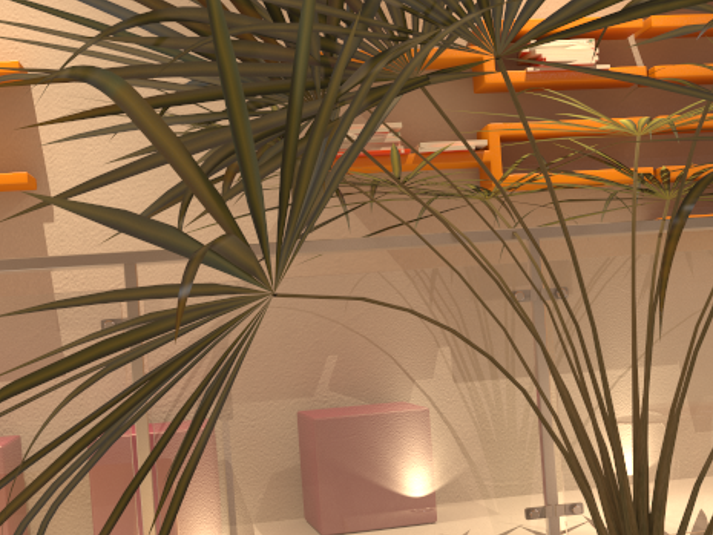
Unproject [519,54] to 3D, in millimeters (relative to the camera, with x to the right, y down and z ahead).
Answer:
(575, -755, 4805)

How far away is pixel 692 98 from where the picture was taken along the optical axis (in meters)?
4.98

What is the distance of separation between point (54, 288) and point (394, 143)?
1.25 m

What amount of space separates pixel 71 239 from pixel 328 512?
1781 mm

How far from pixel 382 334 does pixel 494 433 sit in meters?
0.38

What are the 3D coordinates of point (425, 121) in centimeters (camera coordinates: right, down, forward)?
(25, -52, 488)

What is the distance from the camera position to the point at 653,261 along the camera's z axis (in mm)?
3223

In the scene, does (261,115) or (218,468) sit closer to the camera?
(261,115)

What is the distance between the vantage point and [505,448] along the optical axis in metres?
3.42

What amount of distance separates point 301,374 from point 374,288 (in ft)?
0.91

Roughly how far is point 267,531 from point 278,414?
0.29 m

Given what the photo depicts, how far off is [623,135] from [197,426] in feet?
10.7

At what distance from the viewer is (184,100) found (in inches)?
95.9

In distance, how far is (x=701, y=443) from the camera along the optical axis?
137 inches

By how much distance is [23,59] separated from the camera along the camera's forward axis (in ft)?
15.6

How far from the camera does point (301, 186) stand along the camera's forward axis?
66.3 inches

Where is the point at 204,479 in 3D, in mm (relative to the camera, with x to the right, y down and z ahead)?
(-364, 513, 3349)

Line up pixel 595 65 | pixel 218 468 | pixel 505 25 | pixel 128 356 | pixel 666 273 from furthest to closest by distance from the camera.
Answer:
pixel 595 65 → pixel 218 468 → pixel 505 25 → pixel 128 356 → pixel 666 273

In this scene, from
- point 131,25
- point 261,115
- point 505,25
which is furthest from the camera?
point 261,115

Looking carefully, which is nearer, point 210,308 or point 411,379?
point 210,308

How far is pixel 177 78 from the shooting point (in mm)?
4802

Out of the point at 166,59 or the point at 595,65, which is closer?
the point at 166,59

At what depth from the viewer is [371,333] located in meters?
3.40
